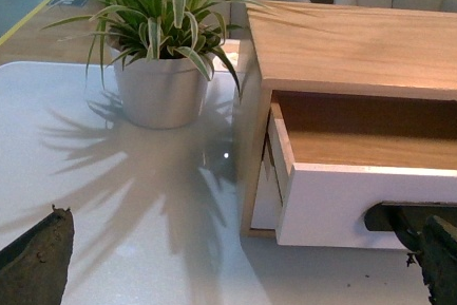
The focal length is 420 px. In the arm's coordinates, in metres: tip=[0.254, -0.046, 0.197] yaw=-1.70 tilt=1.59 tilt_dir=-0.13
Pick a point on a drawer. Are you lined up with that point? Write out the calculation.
Drawer: pixel (334, 202)
Spot straight below the gripper: below the picture
Gap right in the picture ≈ 0.094 m
Gap up in the picture ≈ 0.172 m
Picture right, in the arm's axes = (cos(yaw), sin(yaw)) = (cos(-1.70), sin(-1.70)) = (-0.129, -0.992)
Picture up, in the arm's axes = (-sin(yaw), cos(yaw)) = (0.992, -0.129)
Move = gap right * picture right + gap up * picture up = 0.094 * (-0.129, -0.992) + 0.172 * (0.992, -0.129) = (0.158, -0.115) m
Goal = tip + move = (0.254, -0.046) + (0.158, -0.115) = (0.412, -0.161) m
Distance to move = sqrt(0.158^2 + (-0.115)^2) = 0.195 m
Lined up (within 0.02 m)? 0.195 >= 0.02, so no
